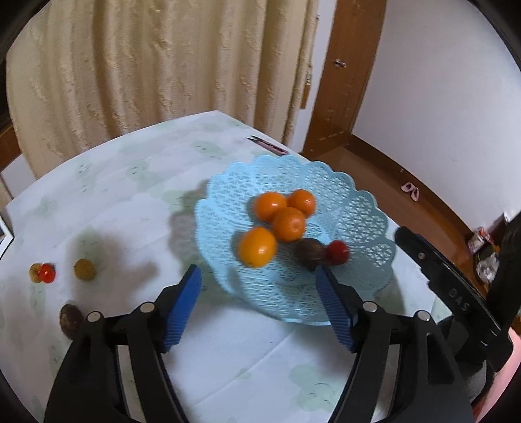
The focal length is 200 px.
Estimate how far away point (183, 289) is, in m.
0.087
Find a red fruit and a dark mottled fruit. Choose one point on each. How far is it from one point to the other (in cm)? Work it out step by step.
Red fruit: pixel (337, 252), depth ~ 20.7 cm
Dark mottled fruit: pixel (310, 252), depth ~ 19.8 cm
Offset in the image plane ~ 3.5 cm
Depth offset = 20.7 - 19.8 = 0.9 cm
Total distance = sqrt(offset in the image plane**2 + depth offset**2) = sqrt(3.5**2 + 0.9**2) = 3.6 cm
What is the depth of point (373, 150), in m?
1.996
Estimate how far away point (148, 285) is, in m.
0.179
